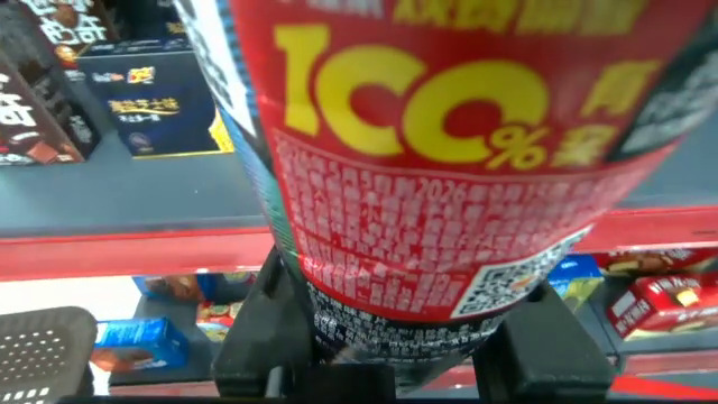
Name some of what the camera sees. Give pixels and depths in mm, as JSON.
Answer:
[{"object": "dark blue box", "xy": [152, 101], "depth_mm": 312}]

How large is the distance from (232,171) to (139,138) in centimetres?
9.2

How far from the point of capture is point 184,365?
0.597 m

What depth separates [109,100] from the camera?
307 mm

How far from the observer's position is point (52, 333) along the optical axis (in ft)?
1.013

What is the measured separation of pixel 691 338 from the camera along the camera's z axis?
0.638 metres

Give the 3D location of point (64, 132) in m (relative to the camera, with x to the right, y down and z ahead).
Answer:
(-0.261, -0.066, 0.322)

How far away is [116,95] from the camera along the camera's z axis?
0.305 metres

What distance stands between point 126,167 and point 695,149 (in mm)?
552

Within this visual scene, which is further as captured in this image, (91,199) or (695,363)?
(695,363)

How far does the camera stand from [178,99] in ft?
1.029

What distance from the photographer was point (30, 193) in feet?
1.052

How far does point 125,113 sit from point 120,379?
492mm

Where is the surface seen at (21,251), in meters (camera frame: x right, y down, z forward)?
(-0.284, 0.038, 0.306)

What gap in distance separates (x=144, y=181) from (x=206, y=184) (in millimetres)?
59

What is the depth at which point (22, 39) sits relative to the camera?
0.932 feet

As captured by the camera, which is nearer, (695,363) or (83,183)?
(83,183)
